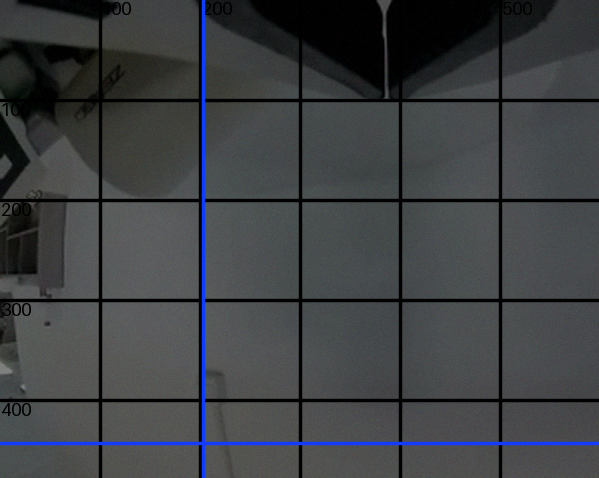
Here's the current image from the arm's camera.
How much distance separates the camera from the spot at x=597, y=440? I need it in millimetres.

407 millimetres

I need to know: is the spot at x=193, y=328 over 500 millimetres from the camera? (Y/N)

Y

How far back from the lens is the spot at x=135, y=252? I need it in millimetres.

980 millimetres

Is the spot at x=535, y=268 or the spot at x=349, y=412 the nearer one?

The spot at x=535, y=268

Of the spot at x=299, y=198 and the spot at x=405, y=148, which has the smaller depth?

The spot at x=405, y=148

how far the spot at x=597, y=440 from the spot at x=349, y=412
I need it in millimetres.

634 millimetres

